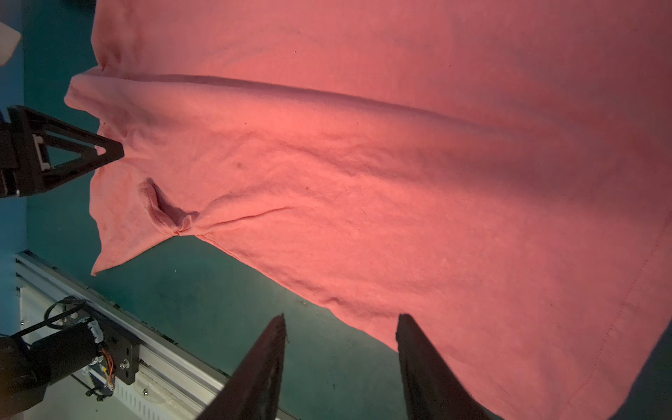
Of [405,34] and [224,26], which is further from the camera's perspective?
[224,26]

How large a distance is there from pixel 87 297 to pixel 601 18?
2.215ft

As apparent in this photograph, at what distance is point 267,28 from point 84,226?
42.5cm

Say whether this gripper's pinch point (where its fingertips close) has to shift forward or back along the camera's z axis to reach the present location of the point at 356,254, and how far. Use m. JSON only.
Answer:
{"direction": "forward", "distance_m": 0.120}

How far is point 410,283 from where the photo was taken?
199 millimetres

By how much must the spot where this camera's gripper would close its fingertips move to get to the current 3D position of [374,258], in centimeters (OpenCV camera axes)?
(3.6, -0.2, 11.4)

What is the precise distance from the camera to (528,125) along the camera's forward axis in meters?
0.163

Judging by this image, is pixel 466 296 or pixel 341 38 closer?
pixel 466 296

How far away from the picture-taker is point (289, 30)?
0.223m

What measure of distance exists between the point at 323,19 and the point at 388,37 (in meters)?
0.063

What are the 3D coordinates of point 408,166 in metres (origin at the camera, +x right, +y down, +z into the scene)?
(0.061, -0.026, 0.193)

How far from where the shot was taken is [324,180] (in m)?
0.221

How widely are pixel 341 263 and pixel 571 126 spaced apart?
0.631 ft

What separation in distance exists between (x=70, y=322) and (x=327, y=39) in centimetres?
55.6

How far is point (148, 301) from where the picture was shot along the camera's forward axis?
334 mm

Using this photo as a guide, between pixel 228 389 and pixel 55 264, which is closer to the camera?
pixel 228 389

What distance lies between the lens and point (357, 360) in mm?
224

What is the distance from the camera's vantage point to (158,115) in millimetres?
286

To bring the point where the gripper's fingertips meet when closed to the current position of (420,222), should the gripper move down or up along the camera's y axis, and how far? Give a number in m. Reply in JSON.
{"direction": "up", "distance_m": 0.033}

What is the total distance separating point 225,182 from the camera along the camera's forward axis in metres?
0.263

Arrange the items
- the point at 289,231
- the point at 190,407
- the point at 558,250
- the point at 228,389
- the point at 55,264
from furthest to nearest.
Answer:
1. the point at 55,264
2. the point at 190,407
3. the point at 289,231
4. the point at 558,250
5. the point at 228,389

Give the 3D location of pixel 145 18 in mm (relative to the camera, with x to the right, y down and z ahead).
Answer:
(-234, -209, 289)

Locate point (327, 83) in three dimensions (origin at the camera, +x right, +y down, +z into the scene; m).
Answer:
(-0.007, -0.098, 0.213)

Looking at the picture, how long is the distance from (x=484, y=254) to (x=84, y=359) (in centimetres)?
53.5

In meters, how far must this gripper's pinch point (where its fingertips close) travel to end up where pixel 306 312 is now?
0.159

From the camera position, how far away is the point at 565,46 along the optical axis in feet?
0.505

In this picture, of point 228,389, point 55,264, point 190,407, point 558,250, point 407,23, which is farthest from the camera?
point 55,264
